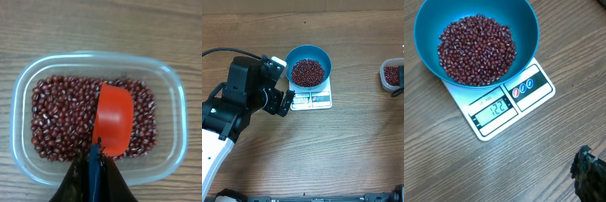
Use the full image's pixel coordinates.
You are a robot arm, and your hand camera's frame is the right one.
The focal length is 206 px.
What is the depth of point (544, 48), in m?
0.381
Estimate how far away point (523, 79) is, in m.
0.342
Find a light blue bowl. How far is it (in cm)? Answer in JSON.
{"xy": [465, 0], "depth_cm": 32.8}
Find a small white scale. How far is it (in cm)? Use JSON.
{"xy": [510, 103], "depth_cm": 33.3}
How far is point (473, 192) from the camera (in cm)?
31.1
